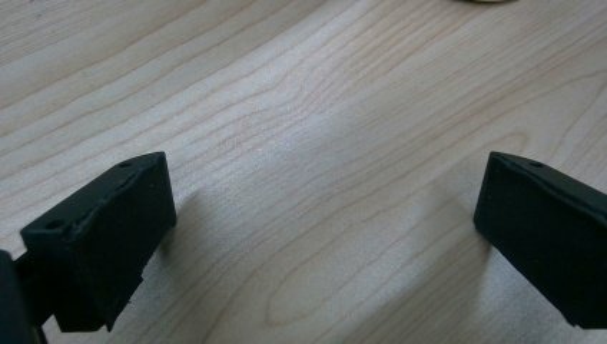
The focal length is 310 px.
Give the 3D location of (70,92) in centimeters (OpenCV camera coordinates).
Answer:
(-8.6, -2.9, 11.4)

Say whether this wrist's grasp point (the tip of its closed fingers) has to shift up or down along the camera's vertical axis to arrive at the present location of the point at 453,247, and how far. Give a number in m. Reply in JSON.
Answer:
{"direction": "down", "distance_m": 0.021}

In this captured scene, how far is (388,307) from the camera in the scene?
8.9 cm

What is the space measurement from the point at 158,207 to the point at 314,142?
0.176 feet

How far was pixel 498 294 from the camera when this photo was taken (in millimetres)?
90

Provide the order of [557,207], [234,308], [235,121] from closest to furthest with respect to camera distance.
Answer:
[557,207], [234,308], [235,121]

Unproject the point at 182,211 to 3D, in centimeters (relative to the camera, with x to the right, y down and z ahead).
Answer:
(-3.9, 1.2, 9.9)

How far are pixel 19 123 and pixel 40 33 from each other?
4.2cm

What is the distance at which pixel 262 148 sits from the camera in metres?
0.107

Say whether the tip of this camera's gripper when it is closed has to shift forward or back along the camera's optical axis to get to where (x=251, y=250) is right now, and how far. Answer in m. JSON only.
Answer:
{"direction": "back", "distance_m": 0.017}

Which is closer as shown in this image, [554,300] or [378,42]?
[554,300]

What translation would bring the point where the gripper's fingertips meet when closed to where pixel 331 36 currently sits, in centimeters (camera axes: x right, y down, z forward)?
(0.1, -5.7, 1.3)

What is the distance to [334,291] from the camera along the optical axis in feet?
0.296

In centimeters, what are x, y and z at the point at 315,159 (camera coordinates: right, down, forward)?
(0.4, -0.4, 10.6)

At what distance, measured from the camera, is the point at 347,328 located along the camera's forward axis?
0.087 meters

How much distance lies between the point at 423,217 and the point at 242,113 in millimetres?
71

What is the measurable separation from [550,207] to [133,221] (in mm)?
89

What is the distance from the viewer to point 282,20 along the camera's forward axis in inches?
5.02

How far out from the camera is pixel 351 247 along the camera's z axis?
0.312 ft

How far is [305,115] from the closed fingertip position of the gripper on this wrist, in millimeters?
24

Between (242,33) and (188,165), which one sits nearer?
(188,165)

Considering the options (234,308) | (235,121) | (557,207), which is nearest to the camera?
(557,207)

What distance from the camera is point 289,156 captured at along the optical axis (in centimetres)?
10.6

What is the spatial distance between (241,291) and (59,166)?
74mm

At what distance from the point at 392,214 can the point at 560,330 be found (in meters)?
0.055

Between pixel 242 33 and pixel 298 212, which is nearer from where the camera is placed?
pixel 298 212

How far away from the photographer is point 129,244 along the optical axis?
0.217 ft
